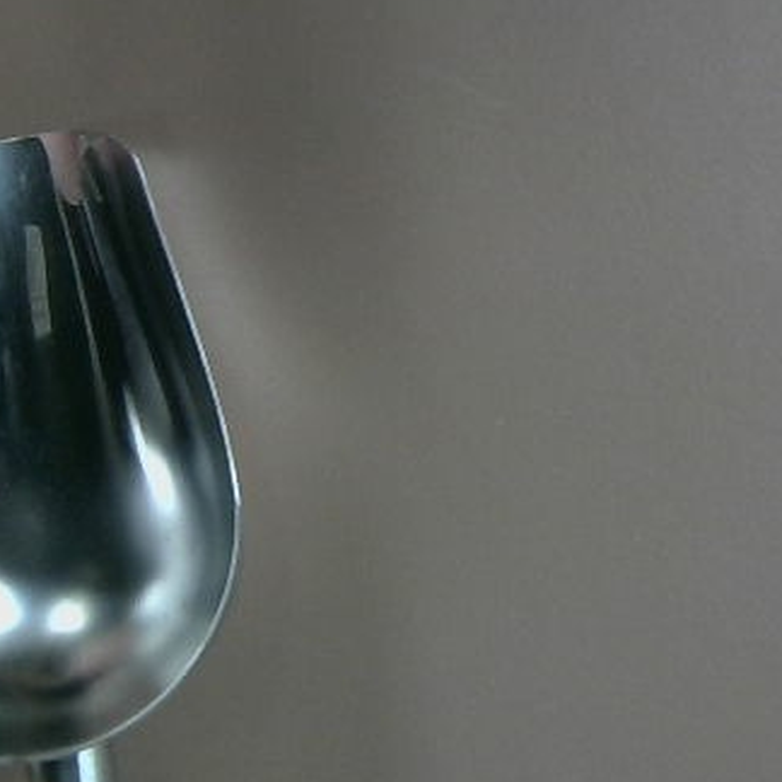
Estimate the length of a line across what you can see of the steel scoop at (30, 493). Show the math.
Actual span ≈ 14.5 cm
Opposite edges: (10, 761), (58, 133)
Span in pixels = sqrt((58 - 10)^2 + (761 - 133)^2) = 630 px
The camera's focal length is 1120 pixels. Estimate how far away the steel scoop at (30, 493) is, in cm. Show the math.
Distance = focal length * actual span / span in pixels = 1120 * 14.5 / 630 = 25.8 cm
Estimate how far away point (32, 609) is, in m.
0.264
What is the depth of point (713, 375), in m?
0.291
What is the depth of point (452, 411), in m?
0.290
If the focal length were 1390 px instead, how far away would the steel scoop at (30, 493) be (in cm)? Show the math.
Distance = focal length * actual span / span in pixels = 1390 * 14.5 / 630 = 32.0 cm
